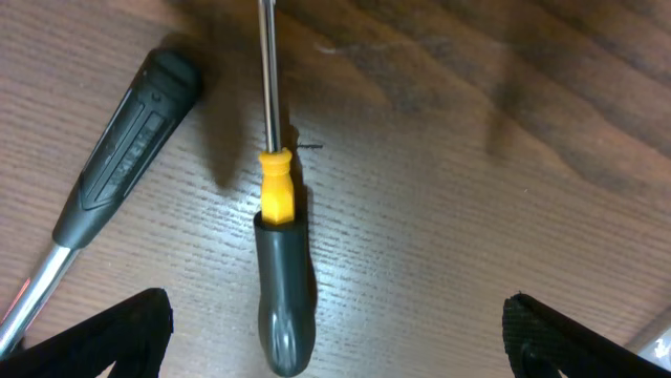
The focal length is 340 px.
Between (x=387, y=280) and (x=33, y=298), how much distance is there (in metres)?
0.15

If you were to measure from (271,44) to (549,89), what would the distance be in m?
0.09

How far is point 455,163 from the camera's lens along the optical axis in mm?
122

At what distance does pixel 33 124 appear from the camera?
11.2cm

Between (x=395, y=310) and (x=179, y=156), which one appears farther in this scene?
(x=395, y=310)

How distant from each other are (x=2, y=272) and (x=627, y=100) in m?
0.24

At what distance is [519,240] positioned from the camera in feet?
0.45

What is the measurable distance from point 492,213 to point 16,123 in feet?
0.56

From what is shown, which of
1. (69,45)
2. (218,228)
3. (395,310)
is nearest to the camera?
(69,45)

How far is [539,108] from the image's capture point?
0.11 metres

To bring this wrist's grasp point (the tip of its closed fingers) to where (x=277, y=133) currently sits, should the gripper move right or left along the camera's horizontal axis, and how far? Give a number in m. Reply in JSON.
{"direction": "left", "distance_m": 0.018}

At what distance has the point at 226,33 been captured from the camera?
3.98 inches

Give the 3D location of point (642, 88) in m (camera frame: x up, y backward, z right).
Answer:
(0.033, -0.111, 0.100)

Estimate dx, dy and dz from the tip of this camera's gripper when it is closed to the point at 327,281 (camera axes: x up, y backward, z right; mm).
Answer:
(-6, -50, -4)

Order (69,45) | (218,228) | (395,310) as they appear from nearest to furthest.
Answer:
(69,45) < (218,228) < (395,310)

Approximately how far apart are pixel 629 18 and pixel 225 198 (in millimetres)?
143

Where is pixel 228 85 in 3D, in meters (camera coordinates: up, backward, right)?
(0.033, -0.108, -0.035)

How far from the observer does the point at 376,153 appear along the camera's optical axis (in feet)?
0.39

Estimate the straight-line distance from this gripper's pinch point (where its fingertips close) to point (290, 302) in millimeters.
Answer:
37

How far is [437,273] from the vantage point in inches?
5.72

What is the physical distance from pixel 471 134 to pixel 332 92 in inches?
1.96

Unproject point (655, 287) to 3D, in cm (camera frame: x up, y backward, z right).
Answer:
(-4.4, -15.2, 14.3)

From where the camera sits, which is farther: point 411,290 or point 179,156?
point 411,290

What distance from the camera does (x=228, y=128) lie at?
11.4cm

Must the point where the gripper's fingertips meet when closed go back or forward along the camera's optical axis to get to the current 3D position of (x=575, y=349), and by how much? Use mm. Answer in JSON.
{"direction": "back", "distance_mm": 29}

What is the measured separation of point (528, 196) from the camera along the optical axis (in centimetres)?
12.9

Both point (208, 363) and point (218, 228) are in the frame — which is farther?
point (208, 363)
